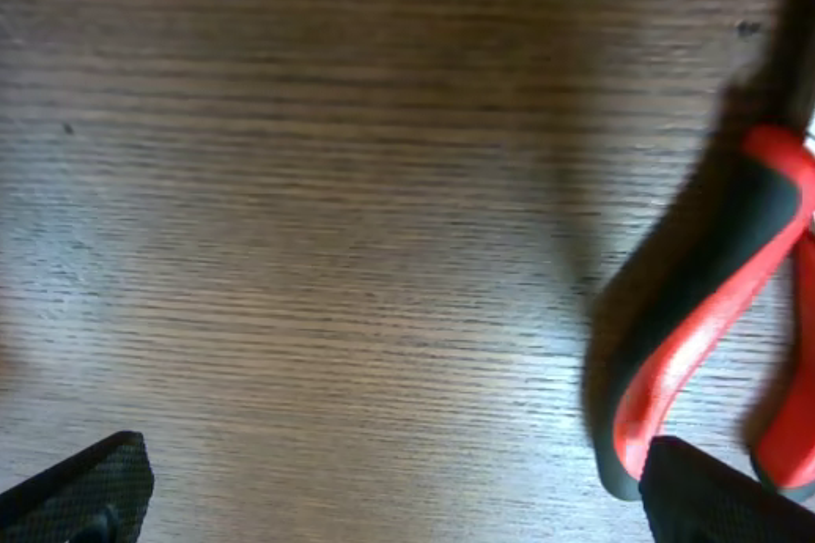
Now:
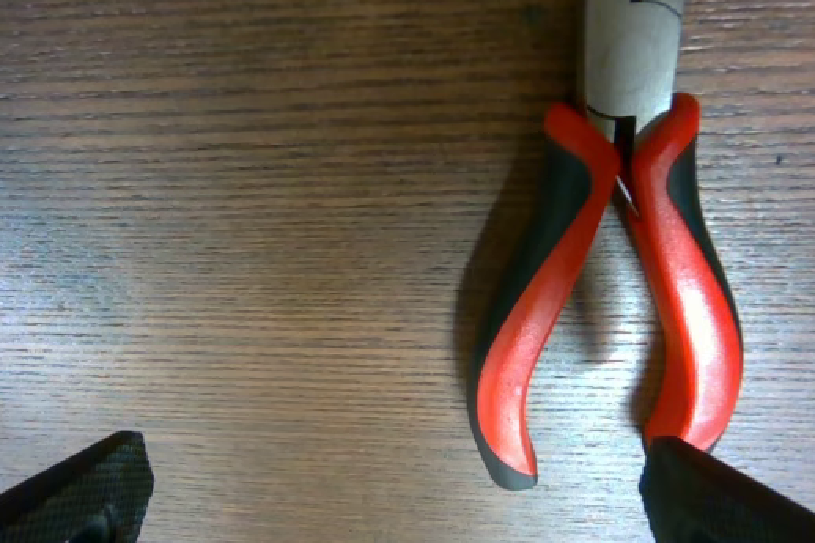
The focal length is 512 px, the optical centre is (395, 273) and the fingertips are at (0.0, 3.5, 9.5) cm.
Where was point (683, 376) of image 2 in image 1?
out of view
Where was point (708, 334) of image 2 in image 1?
out of view
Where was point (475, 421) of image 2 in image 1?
[604, 430]
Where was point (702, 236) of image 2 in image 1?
out of view
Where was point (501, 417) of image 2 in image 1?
[637, 428]
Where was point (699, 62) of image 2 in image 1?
out of view
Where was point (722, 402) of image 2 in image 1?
out of view
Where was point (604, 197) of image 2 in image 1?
[805, 221]
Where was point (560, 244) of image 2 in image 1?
[751, 264]
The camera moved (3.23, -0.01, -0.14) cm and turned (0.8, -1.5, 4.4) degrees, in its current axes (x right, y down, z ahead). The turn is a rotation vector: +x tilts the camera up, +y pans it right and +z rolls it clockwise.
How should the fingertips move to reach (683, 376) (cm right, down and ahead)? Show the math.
In image 1: out of view, so can't triangulate
Depth ~ 9.6 cm
Right of the camera = (x - centre x) * depth / focal length = (683 - 395) * 9.6 / 512 = 5.4 cm
Down from the camera = (y - centre y) * depth / focal length = (376 - 273) * 9.6 / 512 = 1.9 cm
From the fingertips = (right, down, depth) - fingertips = (5.4, 1.9, 9.6) - (0.0, 3.5, 9.5) = (5.4, -1.6, 0.1) cm
Would the fingertips close on that exact spot? no
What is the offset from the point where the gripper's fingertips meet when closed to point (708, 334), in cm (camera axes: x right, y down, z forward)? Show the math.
In image 1: out of view, so can't triangulate
Depth ~ 8.9 cm
Right of the camera = (x - centre x) * depth / focal length = (708 - 395) * 8.9 / 512 = 5.4 cm
Down from the camera = (y - centre y) * depth / focal length = (334 - 273) * 8.9 / 512 = 1.1 cm
From the fingertips = (right, down, depth) - fingertips = (5.4, 1.1, 8.9) - (0.0, 3.5, 9.5) = (5.4, -2.4, -0.6) cm
Would the fingertips close on that exact spot? no
